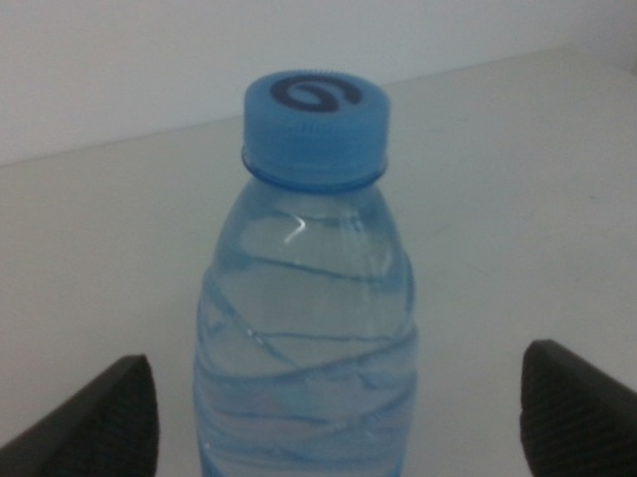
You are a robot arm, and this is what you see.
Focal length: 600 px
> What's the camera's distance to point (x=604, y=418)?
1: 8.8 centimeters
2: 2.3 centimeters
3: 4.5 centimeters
1
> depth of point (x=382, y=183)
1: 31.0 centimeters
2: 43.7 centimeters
2
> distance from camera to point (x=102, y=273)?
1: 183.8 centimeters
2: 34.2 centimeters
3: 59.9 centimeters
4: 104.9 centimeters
2
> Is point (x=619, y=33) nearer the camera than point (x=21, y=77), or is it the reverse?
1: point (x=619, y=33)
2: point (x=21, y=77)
2
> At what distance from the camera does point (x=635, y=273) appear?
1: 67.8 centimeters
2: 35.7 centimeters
2
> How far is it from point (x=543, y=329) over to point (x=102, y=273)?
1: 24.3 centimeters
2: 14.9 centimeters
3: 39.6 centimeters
1
